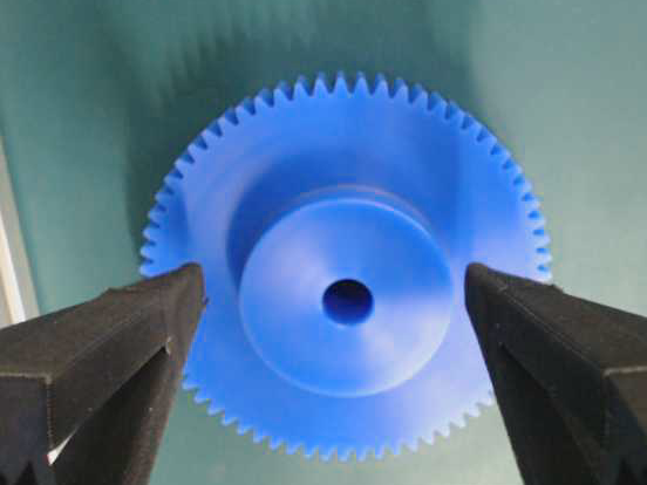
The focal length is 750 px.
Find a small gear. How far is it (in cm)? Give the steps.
Pixel: (346, 284)
Endpoints: (256, 441), (423, 89)
Apparent size = sqrt((423 - 256)^2 + (441 - 89)^2) = 390 px
Actual size ≈ 10.2 cm
Distance from the camera = focal length * actual size / apparent size = 750 * 10.2 / 390 = 19.6 cm
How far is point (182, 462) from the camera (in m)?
0.221
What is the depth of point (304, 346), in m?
0.182
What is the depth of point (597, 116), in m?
0.190
